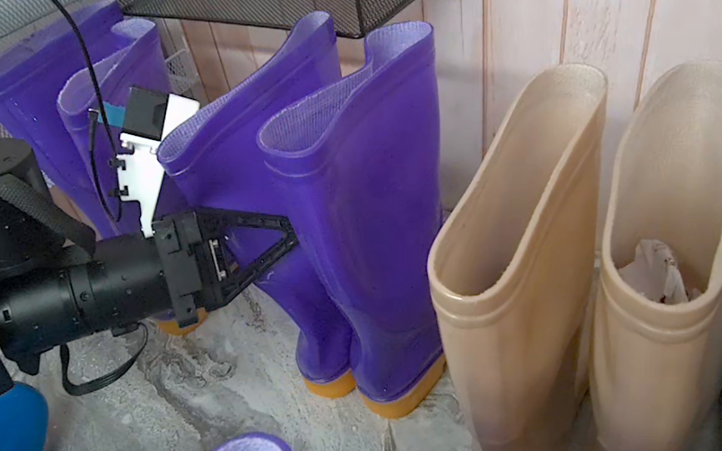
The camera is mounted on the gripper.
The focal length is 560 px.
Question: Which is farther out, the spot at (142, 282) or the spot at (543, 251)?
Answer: The spot at (142, 282)

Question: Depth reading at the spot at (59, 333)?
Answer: 13.8 inches

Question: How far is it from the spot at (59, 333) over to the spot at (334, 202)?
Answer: 7.6 inches

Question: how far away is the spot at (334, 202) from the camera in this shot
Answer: 12.9 inches

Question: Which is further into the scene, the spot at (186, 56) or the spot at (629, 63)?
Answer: The spot at (186, 56)

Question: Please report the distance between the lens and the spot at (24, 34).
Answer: 22.7 inches

